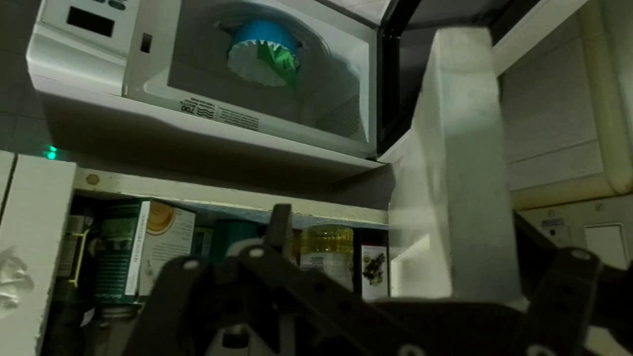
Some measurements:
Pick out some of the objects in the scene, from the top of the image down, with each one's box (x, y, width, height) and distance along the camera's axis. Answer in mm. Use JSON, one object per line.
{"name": "white microwave", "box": [27, 0, 559, 189], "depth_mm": 406}
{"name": "beige pipe", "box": [577, 0, 56, 194], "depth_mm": 328}
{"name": "white cabinet door", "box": [0, 151, 15, 61], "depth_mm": 327}
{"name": "white cabinet door", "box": [0, 155, 75, 201], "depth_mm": 325}
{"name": "dark green container", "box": [209, 220, 51, 44], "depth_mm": 530}
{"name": "yellow oil bottle", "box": [300, 225, 54, 66], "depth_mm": 532}

